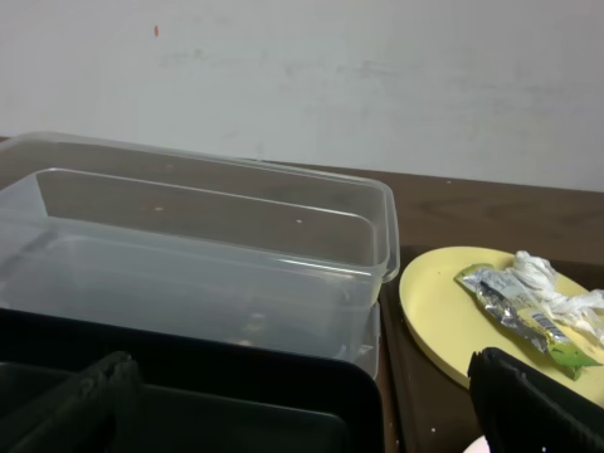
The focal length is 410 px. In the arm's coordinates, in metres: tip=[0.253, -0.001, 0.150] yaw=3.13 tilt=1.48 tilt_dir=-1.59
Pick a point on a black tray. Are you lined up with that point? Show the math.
Black tray: at (237, 398)
Going straight down, the gripper lands: below the picture
Offset right in the picture ≈ -0.024 m
Offset up in the picture ≈ 0.107 m
Picture right, in the arm's axes = (cos(yaw), sin(yaw)) = (cos(3.13), sin(3.13)) = (-1.000, 0.012)
Picture up, in the arm's axes = (-sin(yaw), cos(yaw)) = (-0.012, -1.000)
Move = offset right × picture right + offset up × picture up = -0.024 × (-1.000, 0.012) + 0.107 × (-0.012, -1.000) = (0.023, -0.107) m
Target = tip + move = (0.253, -0.001) + (0.023, -0.107) = (0.276, -0.108) m
Distance to move = √(0.023² + (-0.107)²) = 0.109 m
Lined up (within 0.02 m)? 0.109 ≥ 0.02, so no
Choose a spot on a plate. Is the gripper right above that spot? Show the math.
Plate: at (452, 327)
Going straight down, the gripper lands: below the picture
Offset right in the picture ≈ 0.143 m
Offset up in the picture ≈ 0.184 m
Picture right, in the arm's axes = (cos(yaw), sin(yaw)) = (cos(3.13), sin(3.13)) = (-1.000, 0.012)
Picture up, in the arm's axes = (-sin(yaw), cos(yaw)) = (-0.012, -1.000)
Move = offset right × picture right + offset up × picture up = 0.143 × (-1.000, 0.012) + 0.184 × (-0.012, -1.000) = (-0.145, -0.182) m
Target = tip + move = (0.253, -0.001) + (-0.145, -0.182) = (0.108, -0.183) m
Distance to move = √((-0.145)² + (-0.182)²) = 0.233 m
Lined up (within 0.02 m)? 0.233 ≥ 0.02, so no
